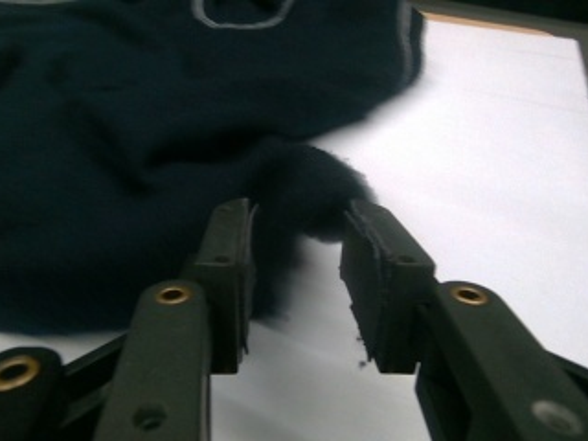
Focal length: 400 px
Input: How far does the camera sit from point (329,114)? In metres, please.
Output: approximately 0.261 m
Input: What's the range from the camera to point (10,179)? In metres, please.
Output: approximately 0.196 m
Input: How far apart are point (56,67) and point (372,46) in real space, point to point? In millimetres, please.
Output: approximately 242 mm
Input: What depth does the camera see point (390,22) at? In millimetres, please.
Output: approximately 298 mm
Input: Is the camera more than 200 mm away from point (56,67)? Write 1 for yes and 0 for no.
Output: 1
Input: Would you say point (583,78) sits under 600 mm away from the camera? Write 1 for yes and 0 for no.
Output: 1
